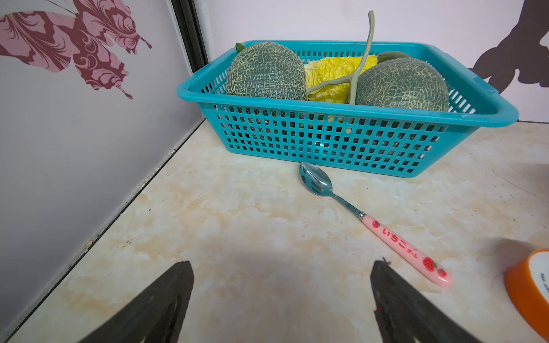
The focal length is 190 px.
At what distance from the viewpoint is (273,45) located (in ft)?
0.751

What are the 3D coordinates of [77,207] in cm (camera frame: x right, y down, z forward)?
(-25.1, 5.0, 24.2)

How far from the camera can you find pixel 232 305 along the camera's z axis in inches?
6.26

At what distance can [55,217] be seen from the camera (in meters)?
0.222

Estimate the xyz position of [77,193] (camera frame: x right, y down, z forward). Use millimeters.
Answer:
(-251, 33, 242)

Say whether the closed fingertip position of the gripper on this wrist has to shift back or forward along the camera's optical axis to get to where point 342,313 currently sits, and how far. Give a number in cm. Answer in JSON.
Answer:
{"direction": "forward", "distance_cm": 5.8}

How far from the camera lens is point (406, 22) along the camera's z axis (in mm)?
340

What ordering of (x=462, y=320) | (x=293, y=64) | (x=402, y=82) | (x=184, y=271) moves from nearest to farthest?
(x=184, y=271) → (x=462, y=320) → (x=402, y=82) → (x=293, y=64)

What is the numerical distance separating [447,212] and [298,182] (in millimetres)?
169

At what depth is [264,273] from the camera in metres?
0.176

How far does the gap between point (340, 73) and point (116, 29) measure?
1.084 ft

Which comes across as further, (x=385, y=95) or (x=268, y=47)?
(x=268, y=47)

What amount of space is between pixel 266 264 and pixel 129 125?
29.4cm

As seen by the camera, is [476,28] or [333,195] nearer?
[333,195]

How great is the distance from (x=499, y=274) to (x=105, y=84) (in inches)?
19.23

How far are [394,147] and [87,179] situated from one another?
38.4 cm

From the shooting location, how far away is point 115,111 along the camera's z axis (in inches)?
11.06

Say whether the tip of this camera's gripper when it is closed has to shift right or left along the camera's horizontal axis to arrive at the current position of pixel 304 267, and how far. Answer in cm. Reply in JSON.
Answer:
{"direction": "right", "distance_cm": 2.6}

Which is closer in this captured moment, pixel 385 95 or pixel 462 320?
pixel 462 320

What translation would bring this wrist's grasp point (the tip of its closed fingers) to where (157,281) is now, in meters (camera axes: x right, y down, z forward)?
(-0.048, -0.006, -0.017)

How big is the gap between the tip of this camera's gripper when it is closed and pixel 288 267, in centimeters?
9.3

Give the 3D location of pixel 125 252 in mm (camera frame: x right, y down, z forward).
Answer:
(-153, 83, 195)

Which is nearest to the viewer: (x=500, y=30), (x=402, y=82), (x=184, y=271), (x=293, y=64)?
(x=184, y=271)

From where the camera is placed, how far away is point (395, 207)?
221 millimetres

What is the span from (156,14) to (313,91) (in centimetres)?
30.9

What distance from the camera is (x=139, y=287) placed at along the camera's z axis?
0.560 feet

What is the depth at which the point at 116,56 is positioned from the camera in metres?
0.277
